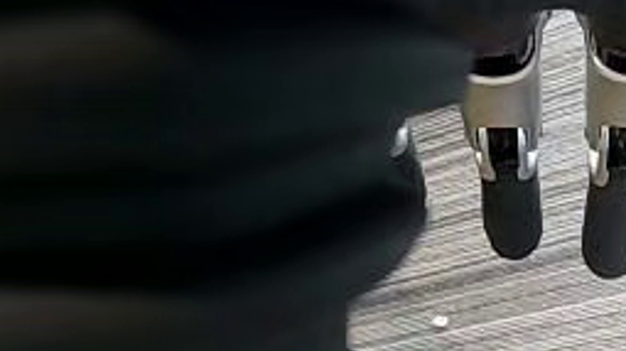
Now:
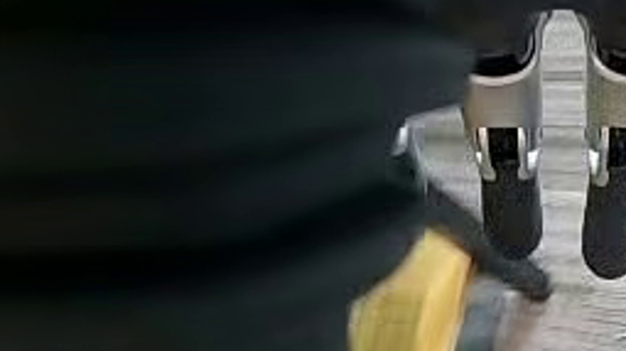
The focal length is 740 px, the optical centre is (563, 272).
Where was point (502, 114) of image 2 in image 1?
on the gripper
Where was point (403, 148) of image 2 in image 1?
on the gripper
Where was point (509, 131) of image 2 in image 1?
on the gripper
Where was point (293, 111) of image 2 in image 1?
on the gripper
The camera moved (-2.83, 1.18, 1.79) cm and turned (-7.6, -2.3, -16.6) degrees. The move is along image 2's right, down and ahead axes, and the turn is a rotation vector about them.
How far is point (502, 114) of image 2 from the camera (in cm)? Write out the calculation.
Match in image 1: it moves with the camera, so can't triangulate
Estimated depth ≈ 14.4 cm
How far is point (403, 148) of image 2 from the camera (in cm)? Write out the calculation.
Match in image 1: it moves with the camera, so can't triangulate
Estimated depth ≈ 5.9 cm
